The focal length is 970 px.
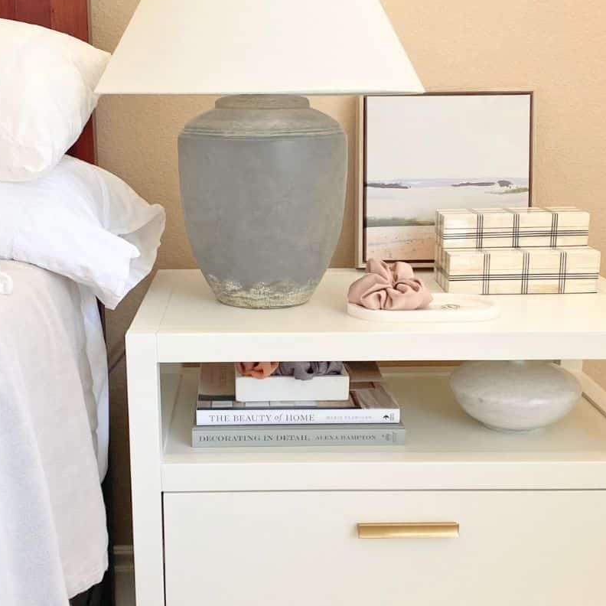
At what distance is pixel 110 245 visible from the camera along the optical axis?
1.23 metres

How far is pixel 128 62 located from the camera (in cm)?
117

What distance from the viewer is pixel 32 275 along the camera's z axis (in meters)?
1.13

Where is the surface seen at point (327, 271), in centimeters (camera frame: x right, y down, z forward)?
(4, -5, 157)

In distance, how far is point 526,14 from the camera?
1604mm

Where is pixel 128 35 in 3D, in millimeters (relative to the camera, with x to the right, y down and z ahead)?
(-214, -327, 1193)

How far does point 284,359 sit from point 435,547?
31 centimetres

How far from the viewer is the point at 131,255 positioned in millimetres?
1253

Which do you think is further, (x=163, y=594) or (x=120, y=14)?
(x=120, y=14)

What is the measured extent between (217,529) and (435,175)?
705 mm

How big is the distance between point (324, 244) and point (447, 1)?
1.79 feet

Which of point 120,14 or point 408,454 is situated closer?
point 408,454

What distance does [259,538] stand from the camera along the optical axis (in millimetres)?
1198

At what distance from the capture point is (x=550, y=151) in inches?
65.1

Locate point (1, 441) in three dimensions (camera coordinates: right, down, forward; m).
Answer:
(-0.28, 0.13, 0.88)

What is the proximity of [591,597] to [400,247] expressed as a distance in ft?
2.03

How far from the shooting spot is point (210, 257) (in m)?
1.28

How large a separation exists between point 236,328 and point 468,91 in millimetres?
665

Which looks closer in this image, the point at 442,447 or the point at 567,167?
the point at 442,447

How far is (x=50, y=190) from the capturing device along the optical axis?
47.4 inches

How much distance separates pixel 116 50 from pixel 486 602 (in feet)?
2.72
